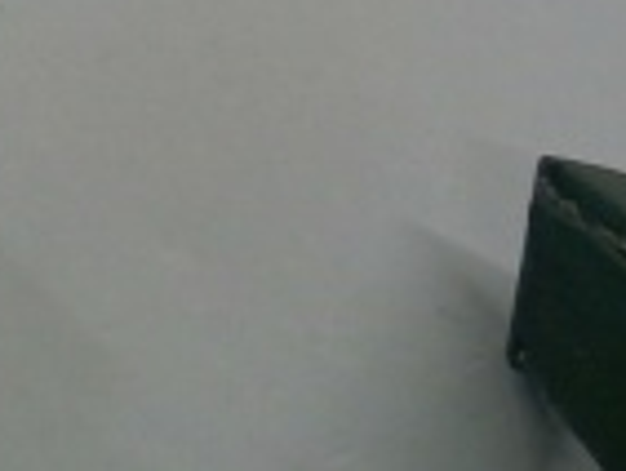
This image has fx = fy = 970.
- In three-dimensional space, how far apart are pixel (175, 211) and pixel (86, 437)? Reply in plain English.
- Measured in 3D, the distance from pixel (175, 211) to pixel (86, 437) is 0.030 m.
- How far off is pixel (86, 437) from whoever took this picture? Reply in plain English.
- Pixel (86, 437) is at a depth of 0.105 m.
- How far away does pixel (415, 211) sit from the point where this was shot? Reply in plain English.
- From the viewpoint of this photo, pixel (415, 211) is 0.127 m away.
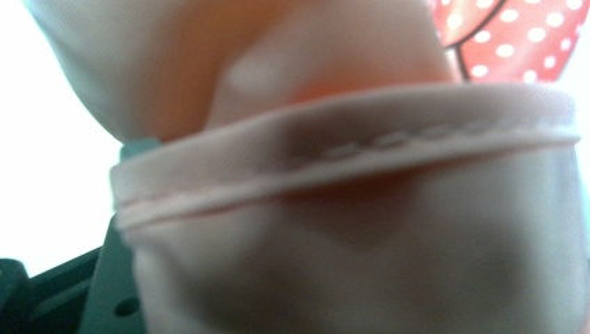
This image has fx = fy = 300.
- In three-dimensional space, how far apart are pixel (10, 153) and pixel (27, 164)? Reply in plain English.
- Measured in 3D, the distance from pixel (10, 153) to pixel (27, 164) is 0.017 m.
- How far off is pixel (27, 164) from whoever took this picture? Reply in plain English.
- Pixel (27, 164) is at a depth of 0.229 m.
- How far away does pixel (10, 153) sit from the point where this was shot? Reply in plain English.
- From the viewpoint of this photo, pixel (10, 153) is 0.231 m away.
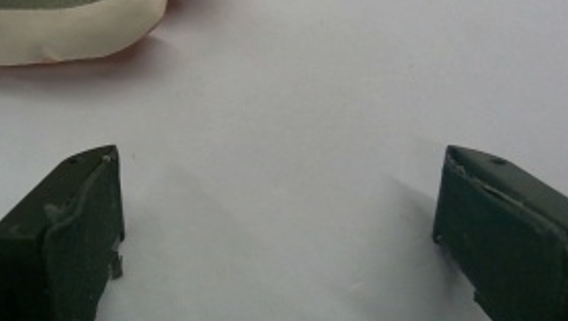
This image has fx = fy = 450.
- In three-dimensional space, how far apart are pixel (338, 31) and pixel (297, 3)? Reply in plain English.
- Measured in 3D, the distance from pixel (338, 31) to pixel (297, 3) is 0.018 m.
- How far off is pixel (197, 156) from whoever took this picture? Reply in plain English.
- Pixel (197, 156) is at a depth of 0.119 m.
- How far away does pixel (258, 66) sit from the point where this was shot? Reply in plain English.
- From the viewpoint of this photo, pixel (258, 66) is 0.135 m away.
